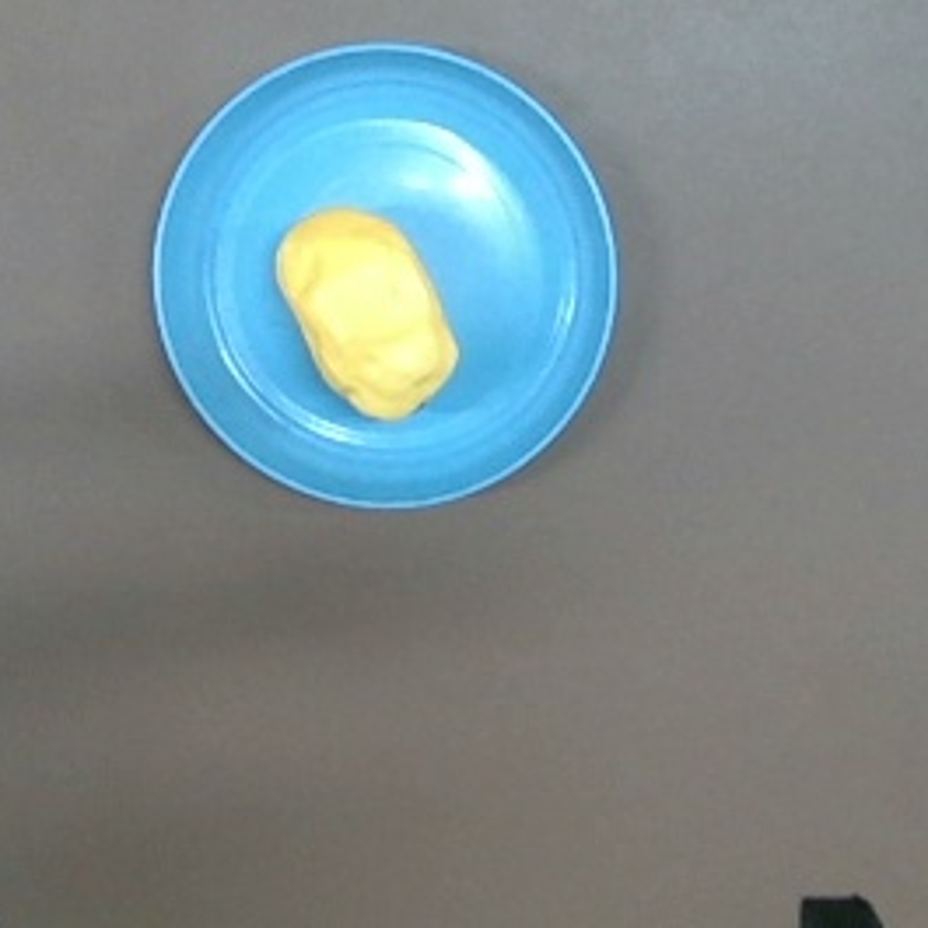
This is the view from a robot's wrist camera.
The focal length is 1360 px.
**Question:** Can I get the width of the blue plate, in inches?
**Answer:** 7.8 inches

